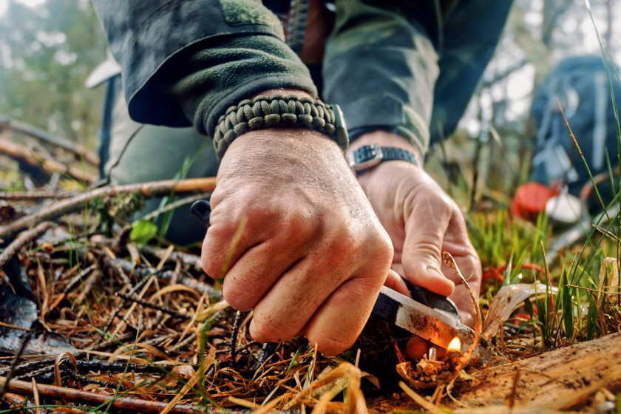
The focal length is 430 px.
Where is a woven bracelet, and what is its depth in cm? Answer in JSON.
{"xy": [279, 117], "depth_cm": 23.0}
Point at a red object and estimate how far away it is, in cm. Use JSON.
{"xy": [531, 199], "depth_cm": 74.4}
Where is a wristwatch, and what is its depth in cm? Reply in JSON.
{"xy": [378, 157], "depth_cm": 36.8}
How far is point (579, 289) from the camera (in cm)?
28.2
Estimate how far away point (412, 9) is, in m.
0.498
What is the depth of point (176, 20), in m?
0.261
